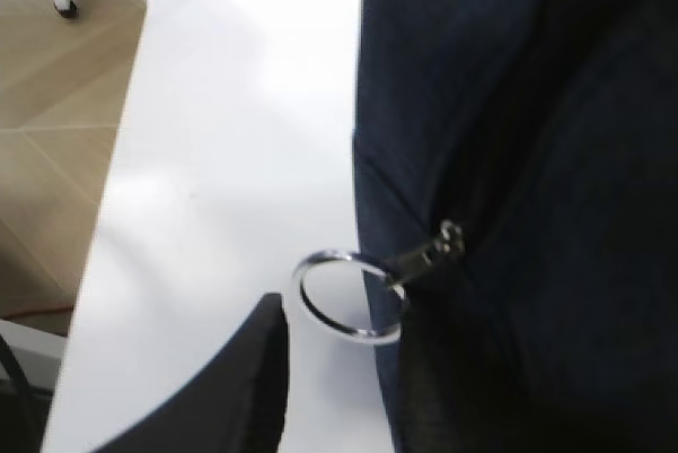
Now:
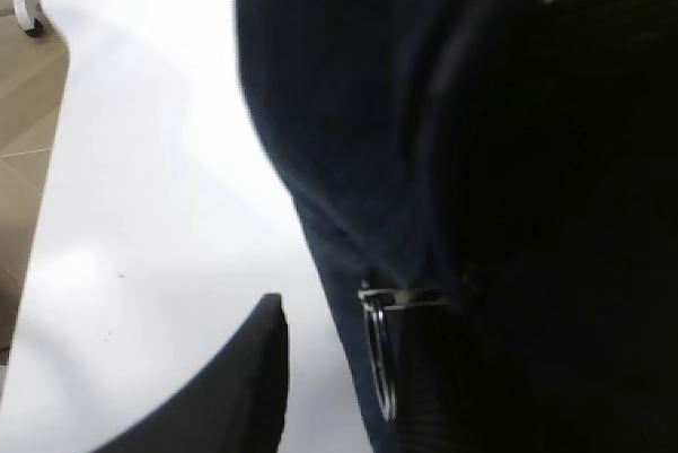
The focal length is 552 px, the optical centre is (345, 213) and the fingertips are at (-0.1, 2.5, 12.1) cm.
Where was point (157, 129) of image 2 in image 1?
[228, 73]
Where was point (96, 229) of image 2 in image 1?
[169, 154]
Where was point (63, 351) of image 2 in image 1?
[139, 255]
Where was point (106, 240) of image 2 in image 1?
[179, 164]
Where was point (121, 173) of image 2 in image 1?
[193, 108]
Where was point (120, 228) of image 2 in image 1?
[191, 155]
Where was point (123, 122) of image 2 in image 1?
[196, 64]
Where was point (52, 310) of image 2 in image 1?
[128, 220]
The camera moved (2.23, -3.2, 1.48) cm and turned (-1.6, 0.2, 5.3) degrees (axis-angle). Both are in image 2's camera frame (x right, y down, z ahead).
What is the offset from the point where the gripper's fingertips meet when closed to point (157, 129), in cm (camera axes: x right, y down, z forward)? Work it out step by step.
Same point in image 1: (228, 73)
Lens distortion: small
Without the rotation = (228, 73) rotated by (1.6, -0.2, -5.3) degrees = (212, 68)
Parallax in y = 68 - 129 = -61 px
Pixels from centre = 68 - 213 = -145 px
Depth = (focal length * move down - pixels from centre * move ahead) / parallax = (552 * (-3.2) - (-145) * 1.48) / (-61) = (-1766.4 - (-214.6)) / (-61) = -1551.8 / (-61) = 25.4 cm
Right of the camera = (x - centre x) * depth / focal length = (157 - 345) * 25.4 / 552 = -8.7 cm
Down from the camera = (y - centre y) * depth / focal length = (129 - 213) * 25.4 / 552 = -3.9 cm
Offset = (right, down, depth) - fingertips = (-8.7, -3.9, 25.4) - (-0.1, 2.5, 12.1) = (-8.6, -6.4, 13.3) cm
Between the fingers? no
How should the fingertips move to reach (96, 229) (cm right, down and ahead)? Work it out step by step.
Same point in image 1: (169, 154)
Lens distortion: small
Without the rotation = (169, 154) rotated by (1.6, -0.2, -5.3) degrees = (161, 155)
Parallax in y = 155 - 229 = -74 px
Pixels from centre = 155 - 213 = -58 px
Depth = (focal length * move down - pixels from centre * move ahead) / parallax = (552 * (-3.2) - (-58) * 1.48) / (-74) = (-1766.4 - (-85.84)) / (-74) = -1680.56 / (-74) = 22.7 cm
Right of the camera ≈ -10.1 cm
Down from the camera ≈ 0.6 cm
Offset = (right, down, depth) - fingertips = (-10.1, 0.6, 22.7) - (-0.1, 2.5, 12.1) = (-10.0, -1.9, 10.6) cm
Between the fingers? no
